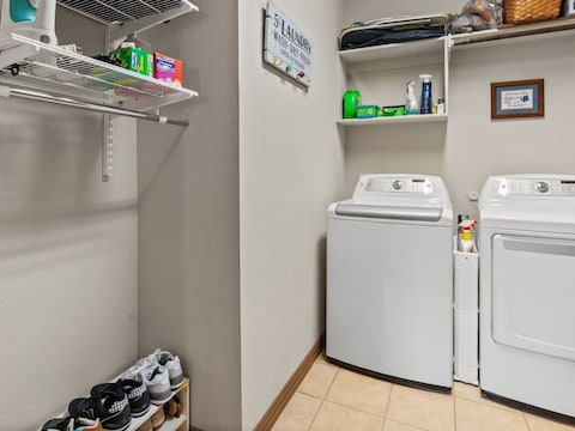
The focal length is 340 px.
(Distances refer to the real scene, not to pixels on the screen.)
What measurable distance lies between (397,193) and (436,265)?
1.78ft

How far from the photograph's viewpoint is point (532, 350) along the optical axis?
159cm

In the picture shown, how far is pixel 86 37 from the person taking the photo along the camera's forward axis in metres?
1.28

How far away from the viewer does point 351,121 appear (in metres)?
2.35

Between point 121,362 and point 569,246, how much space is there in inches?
79.0

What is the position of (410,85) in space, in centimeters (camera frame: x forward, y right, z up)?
(225, 80, 85)

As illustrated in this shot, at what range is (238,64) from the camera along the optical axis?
1261 millimetres

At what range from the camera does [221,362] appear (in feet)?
4.40

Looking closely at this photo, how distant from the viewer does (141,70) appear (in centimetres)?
104

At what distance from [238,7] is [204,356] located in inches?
52.9

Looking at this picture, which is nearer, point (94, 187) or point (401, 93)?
point (94, 187)

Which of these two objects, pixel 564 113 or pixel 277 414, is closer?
pixel 277 414

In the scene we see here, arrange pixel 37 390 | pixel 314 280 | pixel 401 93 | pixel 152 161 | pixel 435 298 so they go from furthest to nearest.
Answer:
1. pixel 401 93
2. pixel 314 280
3. pixel 435 298
4. pixel 152 161
5. pixel 37 390

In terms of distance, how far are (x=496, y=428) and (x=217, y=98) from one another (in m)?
1.85

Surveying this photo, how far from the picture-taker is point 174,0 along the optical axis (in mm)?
1171

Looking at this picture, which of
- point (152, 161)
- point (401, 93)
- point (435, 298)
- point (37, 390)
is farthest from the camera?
point (401, 93)

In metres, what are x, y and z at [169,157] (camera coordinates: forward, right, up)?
(1.42, -0.49, 0.24)

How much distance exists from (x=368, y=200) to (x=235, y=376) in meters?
1.31

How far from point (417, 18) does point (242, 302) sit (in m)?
2.00

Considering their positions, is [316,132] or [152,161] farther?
[316,132]

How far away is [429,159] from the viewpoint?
7.87ft

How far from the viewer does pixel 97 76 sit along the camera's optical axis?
970mm

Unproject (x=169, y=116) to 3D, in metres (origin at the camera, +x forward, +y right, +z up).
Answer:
(1.41, -0.49, 0.41)
